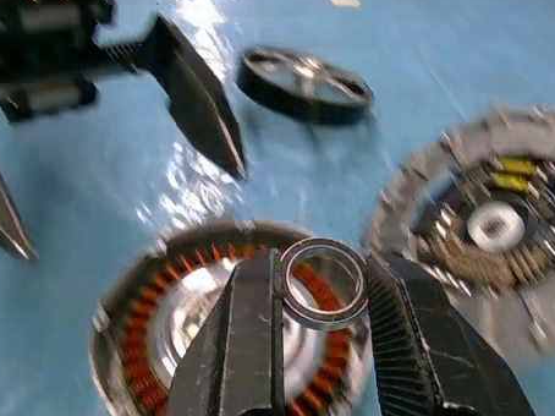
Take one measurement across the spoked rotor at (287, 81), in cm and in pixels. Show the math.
Actual span ≈ 8.3 cm
Edge pixels: (240, 62), (366, 113)
Span in pixels = √((366 − 240)² + (113 − 62)²) = 136 px
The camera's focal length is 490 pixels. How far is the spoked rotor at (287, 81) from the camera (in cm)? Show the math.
Distance = focal length × actual span / span in pixels = 490 × 8.3 / 136 = 29.9 cm
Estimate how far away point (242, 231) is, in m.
0.191
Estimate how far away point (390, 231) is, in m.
0.173
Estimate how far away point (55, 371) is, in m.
0.192
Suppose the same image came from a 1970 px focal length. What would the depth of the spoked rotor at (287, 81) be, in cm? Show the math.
Distance = focal length × actual span / span in pixels = 1970 × 8.3 / 136 = 120.2 cm
